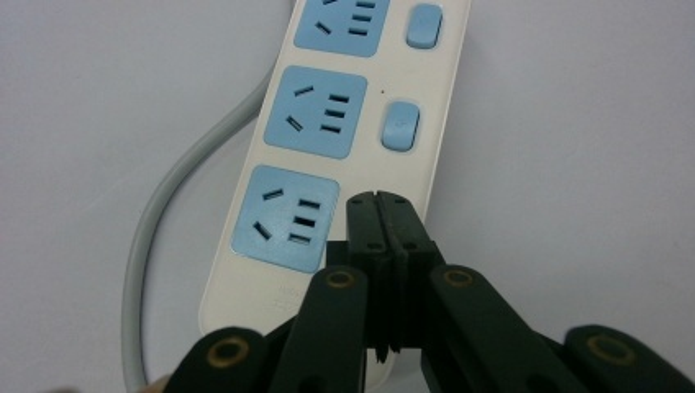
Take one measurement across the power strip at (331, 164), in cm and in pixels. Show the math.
True span ~ 6.9 cm
Edge pixels: (252, 140), (428, 194)
Apparent span = sqrt((428 - 252)**2 + (194 - 140)**2) = 184 px
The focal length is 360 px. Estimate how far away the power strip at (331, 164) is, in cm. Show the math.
Distance from the camera = focal length * true span / apparent span = 360 * 6.9 / 184 = 13.5 cm
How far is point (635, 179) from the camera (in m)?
0.143
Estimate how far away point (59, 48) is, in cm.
20.1
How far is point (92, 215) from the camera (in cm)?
17.4
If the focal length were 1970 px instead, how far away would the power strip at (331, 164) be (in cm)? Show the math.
Distance from the camera = focal length * true span / apparent span = 1970 * 6.9 / 184 = 73.9 cm
